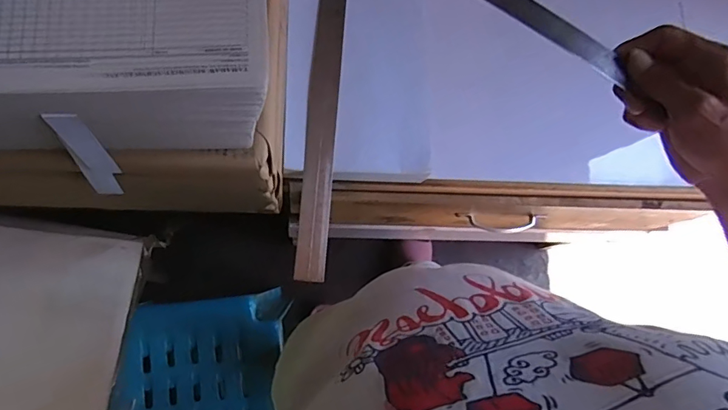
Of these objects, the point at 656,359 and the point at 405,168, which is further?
the point at 405,168

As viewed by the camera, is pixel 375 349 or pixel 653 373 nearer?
pixel 653 373

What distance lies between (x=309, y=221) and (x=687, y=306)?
1.04 meters

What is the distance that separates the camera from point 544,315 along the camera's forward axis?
0.33m

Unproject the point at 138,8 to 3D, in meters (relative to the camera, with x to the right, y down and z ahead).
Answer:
(-0.183, -0.158, 0.357)

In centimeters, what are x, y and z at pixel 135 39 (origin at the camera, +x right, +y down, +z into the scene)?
(-18.2, -13.1, 35.0)

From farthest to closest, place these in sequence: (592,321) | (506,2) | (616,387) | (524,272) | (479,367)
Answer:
1. (524,272)
2. (506,2)
3. (592,321)
4. (479,367)
5. (616,387)

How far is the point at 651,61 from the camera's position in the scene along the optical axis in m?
0.38

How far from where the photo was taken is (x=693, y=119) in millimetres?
364

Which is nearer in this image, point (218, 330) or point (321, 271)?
point (321, 271)

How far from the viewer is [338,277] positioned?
4.703 feet

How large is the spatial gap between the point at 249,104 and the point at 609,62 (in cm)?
28.0

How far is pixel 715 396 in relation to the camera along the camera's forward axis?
8.65 inches

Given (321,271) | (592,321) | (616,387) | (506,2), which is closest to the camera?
(616,387)

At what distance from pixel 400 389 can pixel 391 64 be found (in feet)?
1.77

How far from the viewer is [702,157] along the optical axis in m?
0.38

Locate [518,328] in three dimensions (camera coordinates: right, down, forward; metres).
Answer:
(0.094, 0.077, 0.311)

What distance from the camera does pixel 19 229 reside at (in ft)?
2.14

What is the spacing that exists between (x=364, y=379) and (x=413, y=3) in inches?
24.26

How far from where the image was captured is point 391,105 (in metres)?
0.70

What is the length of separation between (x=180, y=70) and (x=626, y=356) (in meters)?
0.34

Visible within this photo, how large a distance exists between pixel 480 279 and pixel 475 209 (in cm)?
48.2

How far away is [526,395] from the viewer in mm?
241
